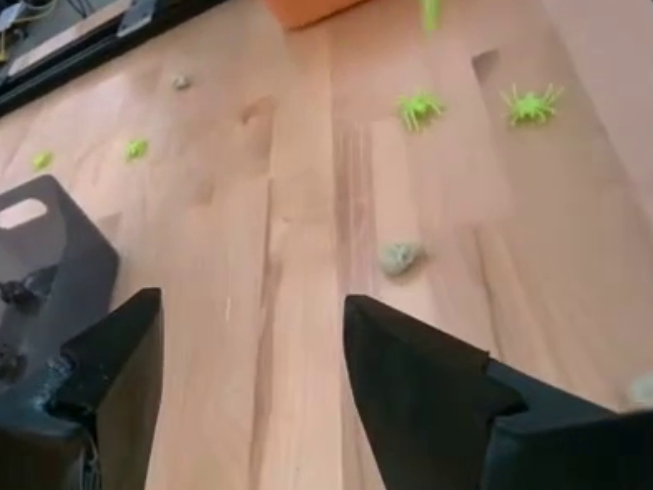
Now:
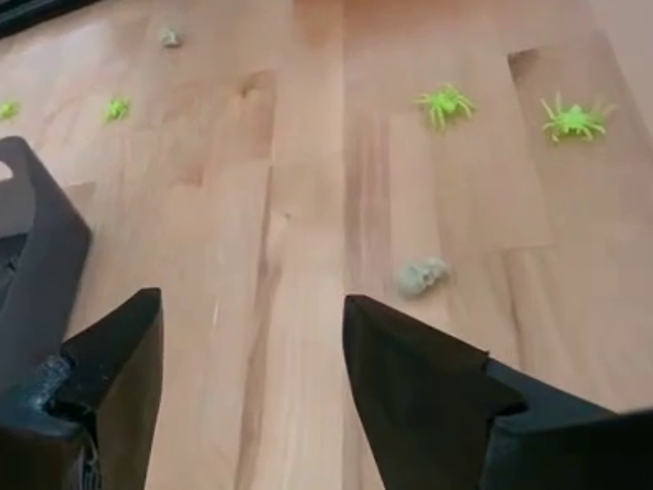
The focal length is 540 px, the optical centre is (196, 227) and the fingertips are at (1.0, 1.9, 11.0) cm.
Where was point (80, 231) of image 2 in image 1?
[109, 256]
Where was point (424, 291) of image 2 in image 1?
[406, 269]
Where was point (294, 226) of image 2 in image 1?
[293, 228]
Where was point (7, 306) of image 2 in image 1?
[46, 326]
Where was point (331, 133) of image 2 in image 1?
[321, 145]
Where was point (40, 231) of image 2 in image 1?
[71, 257]
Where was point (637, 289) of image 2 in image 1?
[590, 247]
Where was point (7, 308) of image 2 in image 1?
[47, 328]
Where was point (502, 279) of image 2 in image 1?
[474, 252]
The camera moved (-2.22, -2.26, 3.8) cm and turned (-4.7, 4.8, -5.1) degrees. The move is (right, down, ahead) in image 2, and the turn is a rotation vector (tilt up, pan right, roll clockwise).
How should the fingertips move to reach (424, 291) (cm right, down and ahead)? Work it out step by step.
Match in image 1: (406, 269)
Lens distortion: small
Corrected for the turn = (406, 269) rotated by (4.7, -4.8, 5.1) degrees = (352, 240)
Disparity in x = 352 - 424 = -72 px
Pixels from centre = 352 - 196 = 156 px
Depth = (focal length * move right - pixels from centre * move ahead) / disparity = (540 * (-2.22) - 156 * 3.8) / (-72) = (-1198.8 - 592.8) / (-72) = -1791.6 / (-72) = 24.9 cm
Right of the camera = (x - centre x) * depth / focal length = (424 - 196) * 24.9 / 540 = 10.5 cm
Down from the camera = (y - centre y) * depth / focal length = (291 - 227) * 24.9 / 540 = 3.0 cm
Offset = (right, down, depth) - fingertips = (10.5, 3.0, 24.9) - (1.0, 1.9, 11.0) = (9.5, 1.1, 13.9) cm
Between the fingers? no
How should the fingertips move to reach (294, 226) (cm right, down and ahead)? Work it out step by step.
Match in image 1: (293, 228)
Lens distortion: small
Corrected for the turn = (293, 228) rotated by (4.7, -4.8, 5.1) degrees = (249, 190)
Disparity in x = 249 - 294 = -45 px
Pixels from centre = 249 - 196 = 53 px
Depth = (focal length * move right - pixels from centre * move ahead) / disparity = (540 * (-2.22) - 53 * 3.8) / (-45) = (-1198.8 - 201.4) / (-45) = -1400.2 / (-45) = 31.1 cm
Right of the camera = (x - centre x) * depth / focal length = (294 - 196) * 31.1 / 540 = 5.6 cm
Down from the camera = (y - centre y) * depth / focal length = (226 - 227) * 31.1 / 540 = -0.1 cm
Offset = (right, down, depth) - fingertips = (5.6, -0.1, 31.1) - (1.0, 1.9, 11.0) = (4.6, -2.0, 20.1) cm
Between the fingers? no
